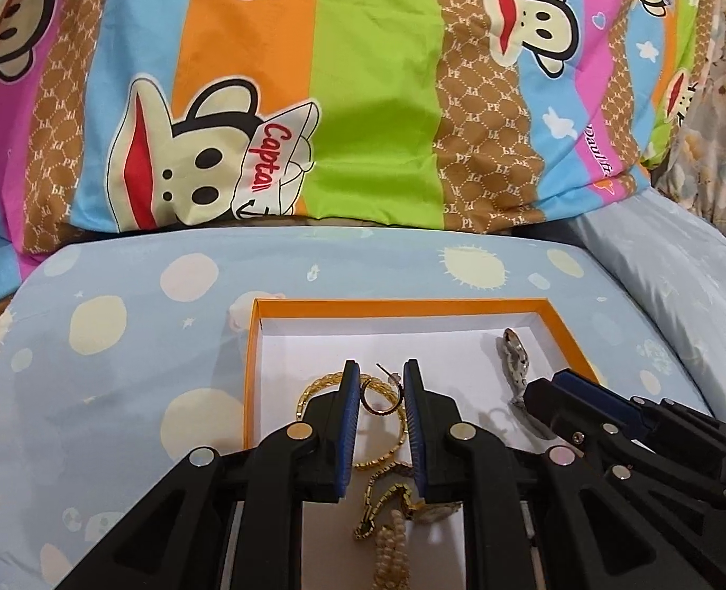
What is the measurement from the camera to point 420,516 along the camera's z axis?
12.2cm

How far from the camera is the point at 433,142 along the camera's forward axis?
324 mm

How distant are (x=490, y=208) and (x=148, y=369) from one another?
0.377 m

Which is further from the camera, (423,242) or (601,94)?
(601,94)

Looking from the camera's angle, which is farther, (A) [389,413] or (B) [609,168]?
(B) [609,168]

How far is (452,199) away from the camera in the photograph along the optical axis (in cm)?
33.0

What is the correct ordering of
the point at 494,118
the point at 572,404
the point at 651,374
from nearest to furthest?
the point at 572,404 → the point at 651,374 → the point at 494,118

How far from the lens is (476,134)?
33.2 cm

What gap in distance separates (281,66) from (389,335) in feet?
0.858

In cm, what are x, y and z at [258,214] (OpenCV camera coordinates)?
(-9.6, -7.3, 28.1)

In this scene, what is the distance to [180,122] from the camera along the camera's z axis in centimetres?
22.4

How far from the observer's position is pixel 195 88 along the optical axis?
8.62 inches

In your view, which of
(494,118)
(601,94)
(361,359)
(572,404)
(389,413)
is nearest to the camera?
(572,404)

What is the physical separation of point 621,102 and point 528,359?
613mm

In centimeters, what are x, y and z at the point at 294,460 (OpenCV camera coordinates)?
(-1.6, 3.8, 6.7)

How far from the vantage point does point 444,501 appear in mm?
67

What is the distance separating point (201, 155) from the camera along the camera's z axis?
248 millimetres

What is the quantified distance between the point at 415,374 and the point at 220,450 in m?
0.108

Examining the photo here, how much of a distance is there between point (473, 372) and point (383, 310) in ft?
0.232

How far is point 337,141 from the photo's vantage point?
0.975 feet

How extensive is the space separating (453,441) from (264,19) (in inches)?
14.00

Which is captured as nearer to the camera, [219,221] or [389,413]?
[389,413]

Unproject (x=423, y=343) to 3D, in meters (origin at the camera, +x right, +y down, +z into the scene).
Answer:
(0.039, 0.031, 0.206)
